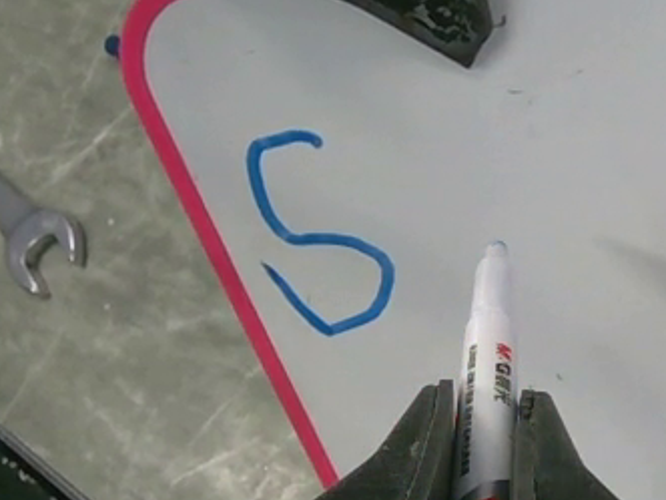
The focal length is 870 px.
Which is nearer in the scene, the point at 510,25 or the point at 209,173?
the point at 510,25

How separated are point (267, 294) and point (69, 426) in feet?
0.81

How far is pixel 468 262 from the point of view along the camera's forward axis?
0.773 feet

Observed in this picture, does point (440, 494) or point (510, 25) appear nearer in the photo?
point (440, 494)

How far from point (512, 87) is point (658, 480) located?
5.05 inches

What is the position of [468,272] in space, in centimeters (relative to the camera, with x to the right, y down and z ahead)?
(3.7, 0.6, 23.7)

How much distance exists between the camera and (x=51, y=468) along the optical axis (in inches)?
18.23

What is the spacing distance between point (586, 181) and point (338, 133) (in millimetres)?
65

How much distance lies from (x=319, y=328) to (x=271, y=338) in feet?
0.05

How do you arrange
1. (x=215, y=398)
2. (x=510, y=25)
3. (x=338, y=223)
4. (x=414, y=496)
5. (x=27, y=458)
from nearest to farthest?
(x=414, y=496), (x=510, y=25), (x=338, y=223), (x=215, y=398), (x=27, y=458)

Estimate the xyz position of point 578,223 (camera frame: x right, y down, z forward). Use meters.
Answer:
(0.064, -0.007, 0.221)

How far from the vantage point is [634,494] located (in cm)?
25.3

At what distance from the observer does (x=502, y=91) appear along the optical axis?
0.693 feet

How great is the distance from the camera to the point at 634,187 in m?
0.21

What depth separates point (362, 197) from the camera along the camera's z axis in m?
0.24

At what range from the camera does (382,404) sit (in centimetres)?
26.4

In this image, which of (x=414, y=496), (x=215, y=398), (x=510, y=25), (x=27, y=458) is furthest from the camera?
(x=27, y=458)

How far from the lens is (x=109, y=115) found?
1.638 feet

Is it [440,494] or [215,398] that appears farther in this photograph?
[215,398]

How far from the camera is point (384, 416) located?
0.27m

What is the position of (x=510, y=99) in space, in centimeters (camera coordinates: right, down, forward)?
(4.4, -3.7, 21.1)

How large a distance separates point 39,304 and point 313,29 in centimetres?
31.9

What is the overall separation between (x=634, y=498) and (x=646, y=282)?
76 mm
